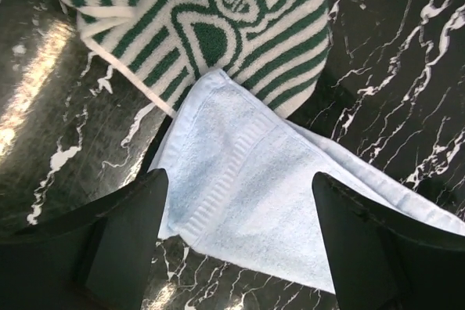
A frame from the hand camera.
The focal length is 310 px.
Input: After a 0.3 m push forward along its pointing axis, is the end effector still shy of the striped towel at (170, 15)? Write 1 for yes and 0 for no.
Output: 0
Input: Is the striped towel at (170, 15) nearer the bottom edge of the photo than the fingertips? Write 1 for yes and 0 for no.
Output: 0.
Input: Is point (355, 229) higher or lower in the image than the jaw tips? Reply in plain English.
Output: In the image, point (355, 229) appears lower than the jaw tips.
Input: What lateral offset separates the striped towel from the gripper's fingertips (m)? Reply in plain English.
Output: Around 0.052 m to the left.
